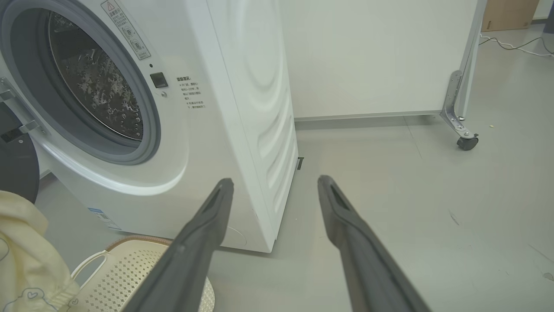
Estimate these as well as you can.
**How far is the spot at pixel (102, 37) from where the picture was taken?**
0.30 m

**what depth is the spot at pixel (310, 108) at**
0.97 m

**What's the z-distance of the spot at pixel (247, 287) from the camera?**
0.51 m

**What's the distance to the spot at pixel (309, 198) from the camera position?**
0.71 m

**Say the depth of the spot at pixel (511, 75).**
1.18 m

**Find the depth of the spot at pixel (438, 285).**
0.45 m

